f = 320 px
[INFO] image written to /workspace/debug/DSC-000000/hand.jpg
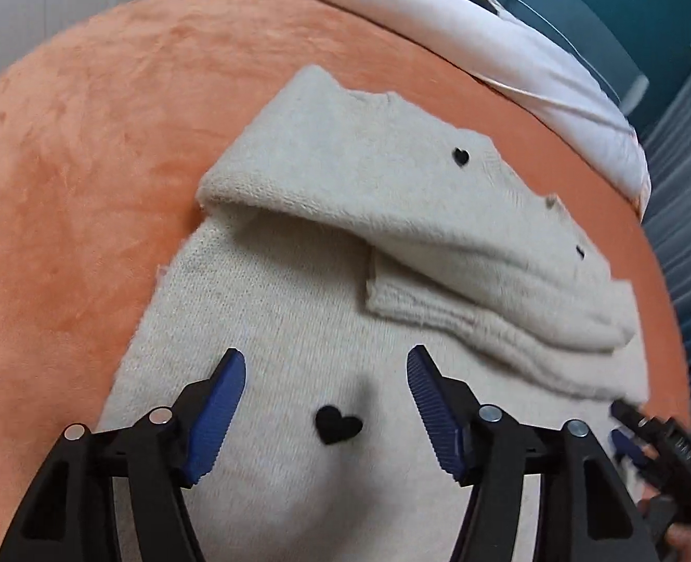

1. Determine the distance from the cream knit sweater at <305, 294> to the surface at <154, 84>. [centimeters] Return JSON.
{"result_cm": 20.6}
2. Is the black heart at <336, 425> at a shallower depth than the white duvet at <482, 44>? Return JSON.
{"result": true}
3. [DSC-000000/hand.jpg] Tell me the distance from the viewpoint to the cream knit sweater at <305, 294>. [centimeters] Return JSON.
{"result_cm": 14.5}
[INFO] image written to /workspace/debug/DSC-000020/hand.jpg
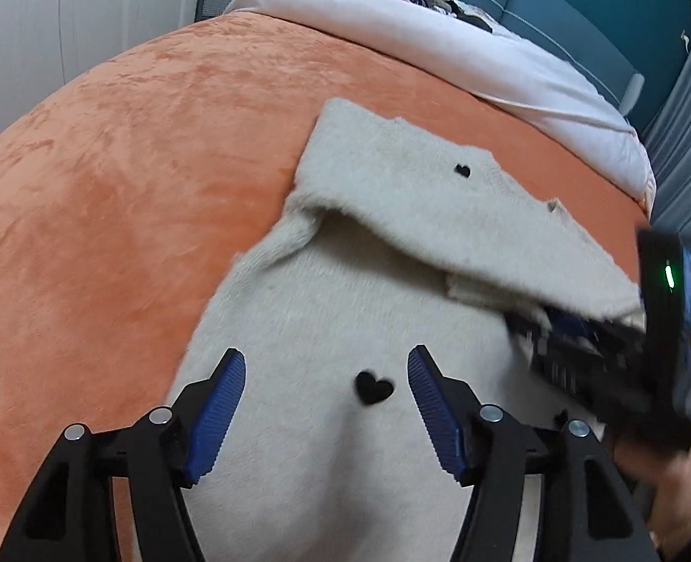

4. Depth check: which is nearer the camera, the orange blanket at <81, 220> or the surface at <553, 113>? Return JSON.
{"result": "orange blanket at <81, 220>"}
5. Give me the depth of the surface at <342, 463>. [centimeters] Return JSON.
{"result_cm": 12.7}
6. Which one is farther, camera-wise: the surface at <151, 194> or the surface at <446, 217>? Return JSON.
{"result": "surface at <446, 217>"}
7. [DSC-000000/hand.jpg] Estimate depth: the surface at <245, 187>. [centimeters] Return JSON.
{"result_cm": 12.5}
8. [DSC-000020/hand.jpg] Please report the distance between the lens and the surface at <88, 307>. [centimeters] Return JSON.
{"result_cm": 12.5}
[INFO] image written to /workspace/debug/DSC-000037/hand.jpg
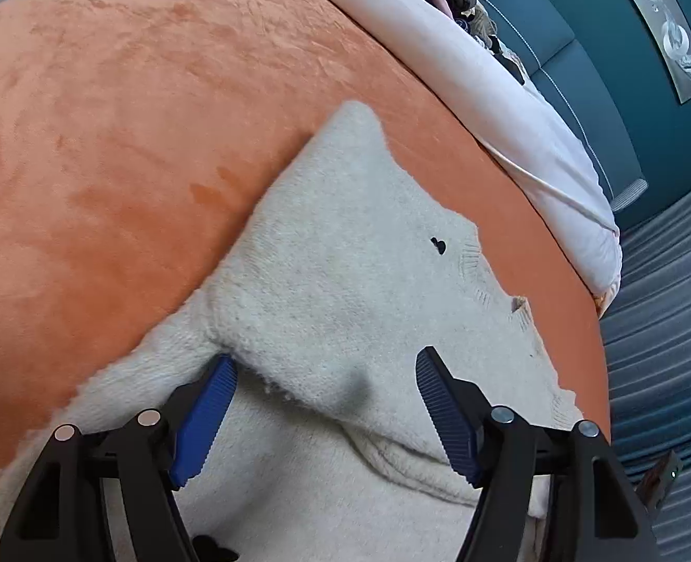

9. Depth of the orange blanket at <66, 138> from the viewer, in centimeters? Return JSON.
{"result_cm": 10.3}
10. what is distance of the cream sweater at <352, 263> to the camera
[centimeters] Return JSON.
{"result_cm": 17.4}
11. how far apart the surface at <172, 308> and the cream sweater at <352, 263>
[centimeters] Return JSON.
{"result_cm": 9.5}
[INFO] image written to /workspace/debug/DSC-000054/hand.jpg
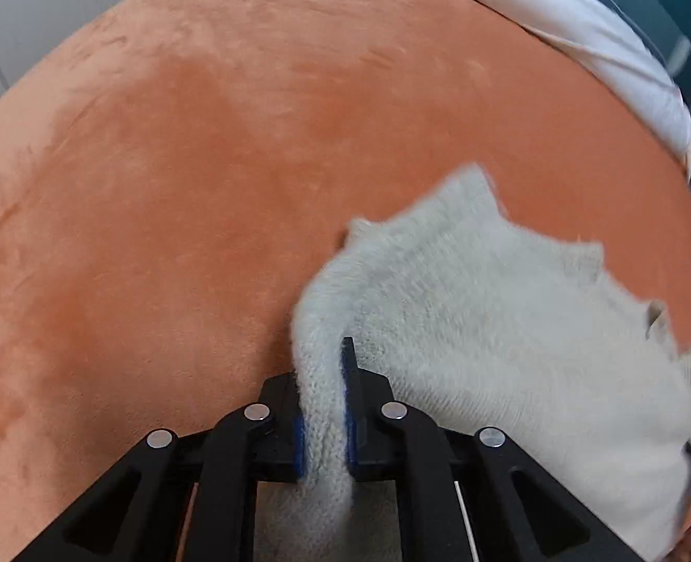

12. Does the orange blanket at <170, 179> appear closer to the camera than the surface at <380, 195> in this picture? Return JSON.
{"result": true}
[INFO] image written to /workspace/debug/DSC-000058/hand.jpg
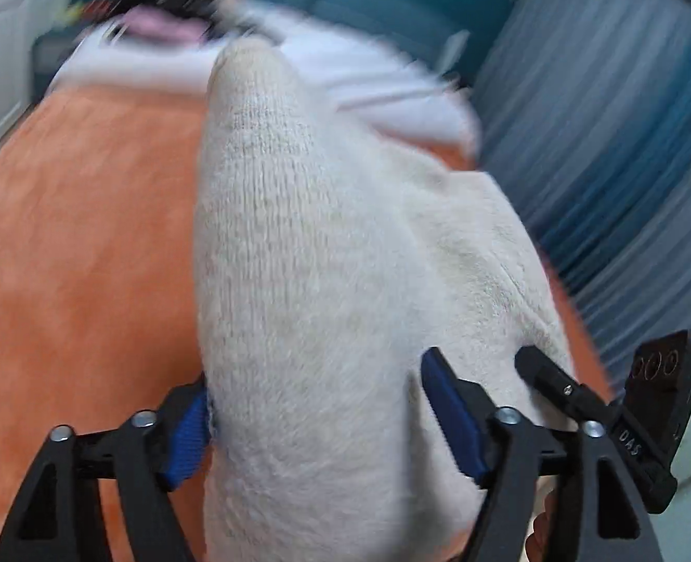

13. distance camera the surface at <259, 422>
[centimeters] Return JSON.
{"result_cm": 9.0}
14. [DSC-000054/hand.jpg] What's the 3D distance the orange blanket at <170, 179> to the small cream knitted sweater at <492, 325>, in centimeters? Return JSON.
{"result_cm": 17.5}
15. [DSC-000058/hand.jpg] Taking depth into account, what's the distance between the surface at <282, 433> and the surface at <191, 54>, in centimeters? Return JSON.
{"result_cm": 90.6}
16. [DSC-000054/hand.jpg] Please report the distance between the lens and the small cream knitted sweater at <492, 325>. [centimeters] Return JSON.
{"result_cm": 14.7}
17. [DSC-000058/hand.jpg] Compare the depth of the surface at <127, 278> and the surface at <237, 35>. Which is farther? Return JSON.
{"result": "surface at <237, 35>"}
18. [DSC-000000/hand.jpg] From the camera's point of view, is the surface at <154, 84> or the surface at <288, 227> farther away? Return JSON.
{"result": "surface at <154, 84>"}
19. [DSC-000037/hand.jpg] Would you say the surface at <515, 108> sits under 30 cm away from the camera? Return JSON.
{"result": false}
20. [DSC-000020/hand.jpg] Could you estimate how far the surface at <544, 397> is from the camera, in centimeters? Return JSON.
{"result_cm": 18.7}
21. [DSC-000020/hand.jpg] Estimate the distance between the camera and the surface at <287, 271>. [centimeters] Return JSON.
{"result_cm": 16.9}
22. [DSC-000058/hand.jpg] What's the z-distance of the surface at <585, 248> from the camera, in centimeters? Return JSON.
{"result_cm": 128.8}
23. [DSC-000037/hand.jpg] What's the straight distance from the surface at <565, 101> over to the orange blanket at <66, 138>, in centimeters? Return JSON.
{"result_cm": 176.3}
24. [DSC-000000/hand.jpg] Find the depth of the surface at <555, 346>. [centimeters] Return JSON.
{"result_cm": 19.5}
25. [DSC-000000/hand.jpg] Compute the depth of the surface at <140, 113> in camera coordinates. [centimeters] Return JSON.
{"result_cm": 16.3}
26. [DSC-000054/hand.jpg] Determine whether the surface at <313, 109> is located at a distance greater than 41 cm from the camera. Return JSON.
{"result": false}
